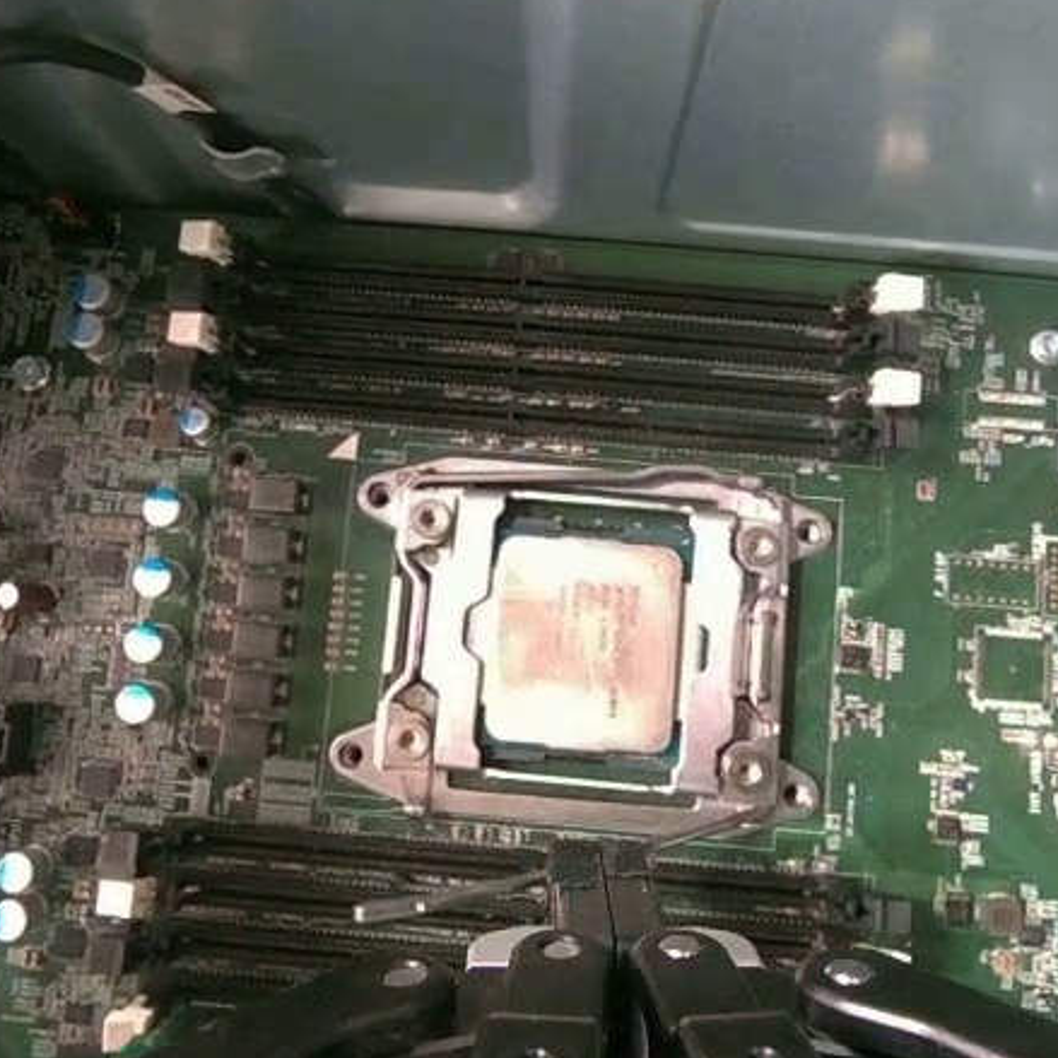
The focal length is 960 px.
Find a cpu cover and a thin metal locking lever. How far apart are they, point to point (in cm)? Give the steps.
Cpu cover: at (743, 625), depth ≈ 20.0 cm
Thin metal locking lever: at (447, 897), depth ≈ 19.2 cm
Difference across the image ≈ 8.1 cm
Depth difference = 20.0 − 19.2 = 0.8 cm
Total distance = √(difference across the image² + depth difference²) = √(8.1² + 0.8²) = 8.1 cm
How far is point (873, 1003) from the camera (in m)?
0.100
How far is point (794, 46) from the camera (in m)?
0.148
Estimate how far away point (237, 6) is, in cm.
15.5
